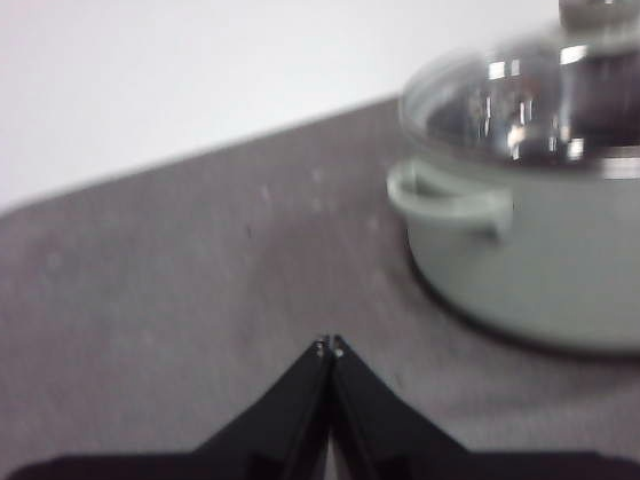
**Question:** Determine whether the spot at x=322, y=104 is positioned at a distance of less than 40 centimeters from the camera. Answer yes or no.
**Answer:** no

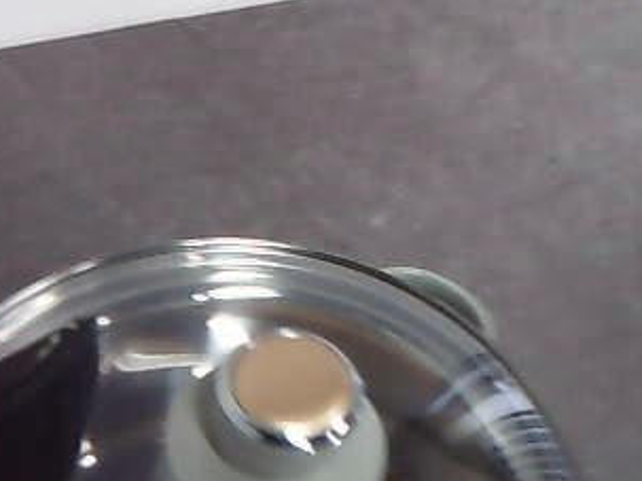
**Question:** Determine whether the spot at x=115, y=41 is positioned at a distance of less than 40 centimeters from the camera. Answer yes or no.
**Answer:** no

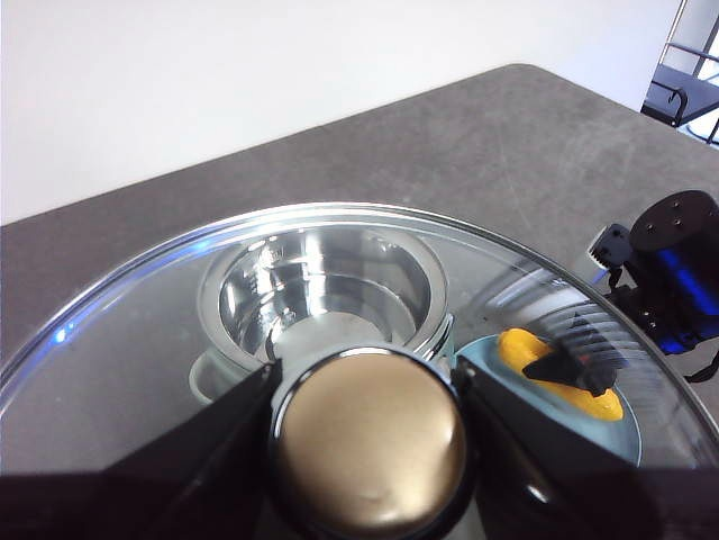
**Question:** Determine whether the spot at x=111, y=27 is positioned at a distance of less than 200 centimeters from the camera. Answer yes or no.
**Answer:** yes

